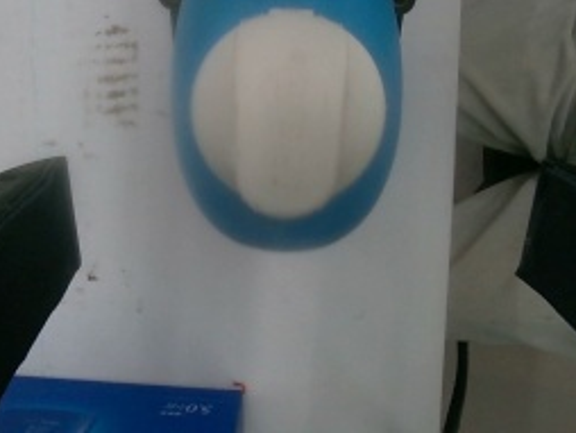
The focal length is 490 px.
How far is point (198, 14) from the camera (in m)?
0.10
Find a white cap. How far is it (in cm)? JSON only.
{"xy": [286, 109], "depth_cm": 7.2}
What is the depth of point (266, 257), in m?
0.35
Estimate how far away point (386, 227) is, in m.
0.35
